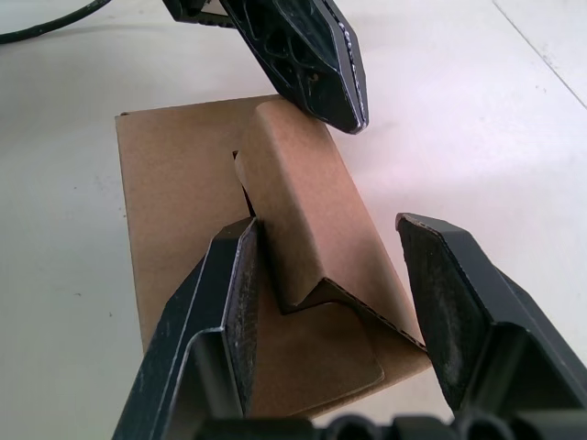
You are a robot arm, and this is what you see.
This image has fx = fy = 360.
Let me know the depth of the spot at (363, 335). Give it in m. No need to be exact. 0.09 m
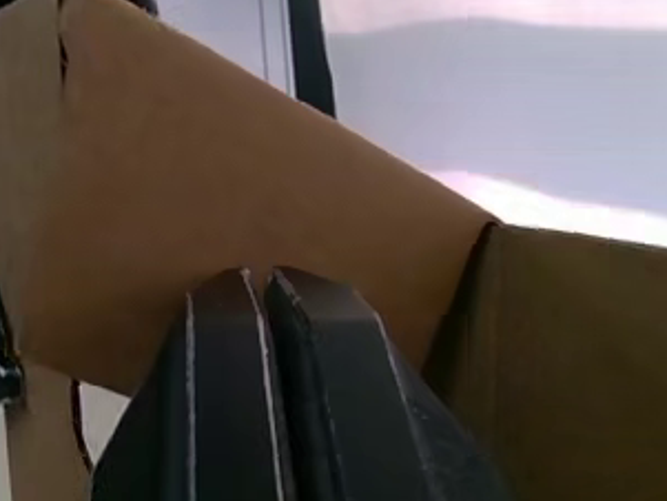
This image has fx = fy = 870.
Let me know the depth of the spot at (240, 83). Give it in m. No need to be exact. 0.10 m
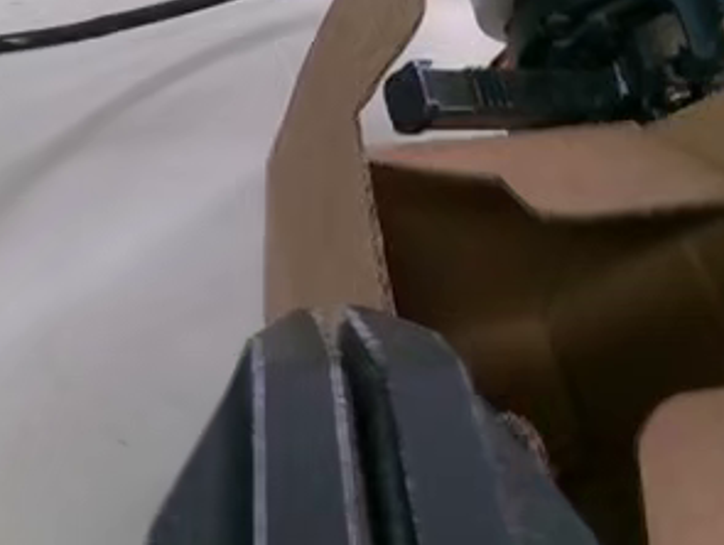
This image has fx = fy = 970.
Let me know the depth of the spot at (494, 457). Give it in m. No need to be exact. 0.07 m
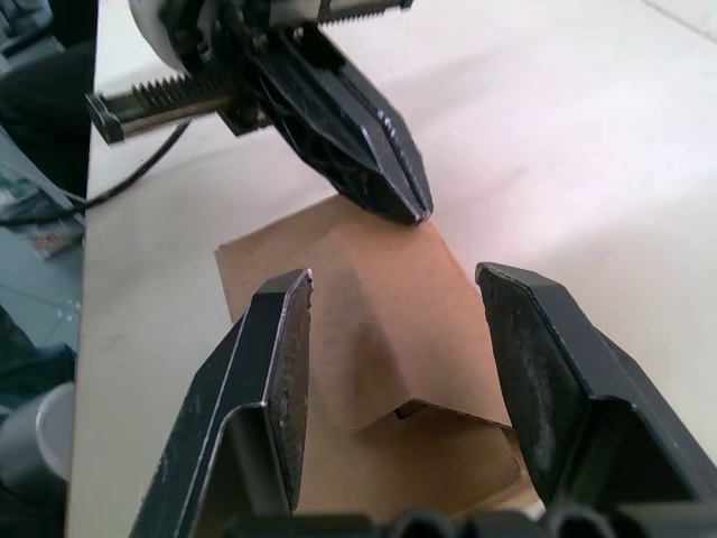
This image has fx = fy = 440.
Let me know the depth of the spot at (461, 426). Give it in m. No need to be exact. 0.09 m
